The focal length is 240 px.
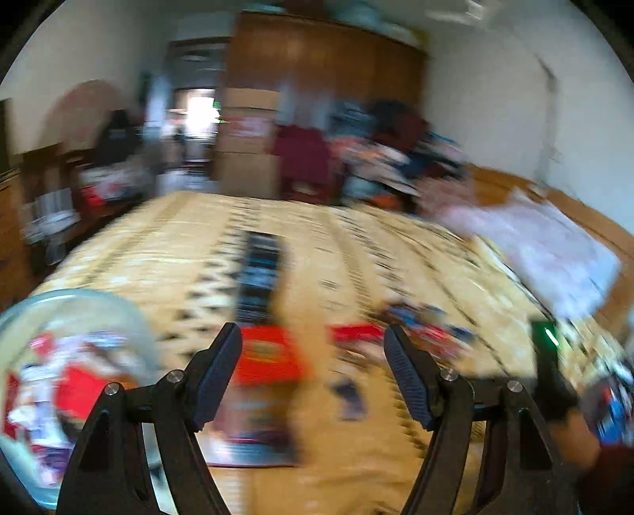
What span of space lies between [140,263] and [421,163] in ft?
5.903

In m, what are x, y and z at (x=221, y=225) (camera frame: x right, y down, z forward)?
(-0.368, -0.151, 0.893)

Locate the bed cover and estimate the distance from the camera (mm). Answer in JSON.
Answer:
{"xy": [356, 253], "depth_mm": 895}

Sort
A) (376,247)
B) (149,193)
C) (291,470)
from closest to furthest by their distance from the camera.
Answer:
(291,470) < (376,247) < (149,193)

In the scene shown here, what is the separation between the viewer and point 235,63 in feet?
4.955

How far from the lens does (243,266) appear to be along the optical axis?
0.370m

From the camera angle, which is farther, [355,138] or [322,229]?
[355,138]

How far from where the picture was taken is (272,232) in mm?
927

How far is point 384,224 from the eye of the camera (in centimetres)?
130.1

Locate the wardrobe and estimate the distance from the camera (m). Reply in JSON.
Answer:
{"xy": [325, 59], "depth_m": 1.621}

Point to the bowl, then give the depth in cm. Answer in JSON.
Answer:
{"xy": [119, 312], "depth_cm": 27.1}

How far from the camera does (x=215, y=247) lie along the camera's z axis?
732 mm

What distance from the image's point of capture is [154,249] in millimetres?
629

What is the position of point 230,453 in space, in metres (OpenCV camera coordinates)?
(-0.108, 0.236, 0.223)

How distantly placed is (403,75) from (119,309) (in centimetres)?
272.7

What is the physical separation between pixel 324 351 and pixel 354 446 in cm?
20.1

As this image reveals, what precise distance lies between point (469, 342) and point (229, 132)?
6.083 ft

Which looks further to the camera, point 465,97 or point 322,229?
point 465,97

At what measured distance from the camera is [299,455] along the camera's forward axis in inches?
9.99

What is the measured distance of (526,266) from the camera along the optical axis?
638mm
